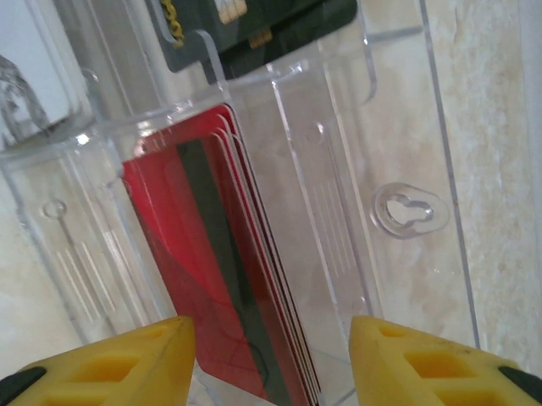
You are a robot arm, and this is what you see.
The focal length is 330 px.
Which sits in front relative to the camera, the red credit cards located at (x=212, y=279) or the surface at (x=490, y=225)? the red credit cards located at (x=212, y=279)
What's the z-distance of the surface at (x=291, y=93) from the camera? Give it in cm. 17.8 cm
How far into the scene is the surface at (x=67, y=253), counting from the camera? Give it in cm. 12.4 cm
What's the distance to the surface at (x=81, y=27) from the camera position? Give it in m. 0.122 m
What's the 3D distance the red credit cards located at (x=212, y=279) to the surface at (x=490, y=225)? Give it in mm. 307 mm
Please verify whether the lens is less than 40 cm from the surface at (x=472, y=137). yes
